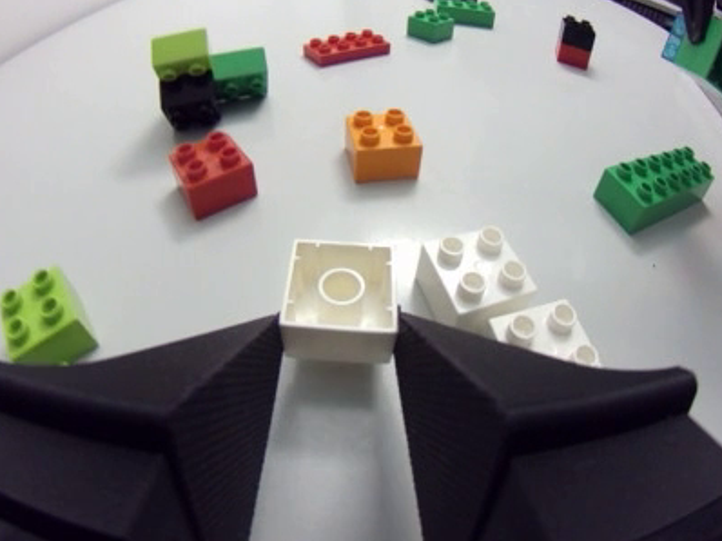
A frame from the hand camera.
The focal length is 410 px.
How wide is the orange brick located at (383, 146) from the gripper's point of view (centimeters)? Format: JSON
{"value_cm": 3.4}
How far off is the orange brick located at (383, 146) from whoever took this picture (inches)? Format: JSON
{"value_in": 7.2}
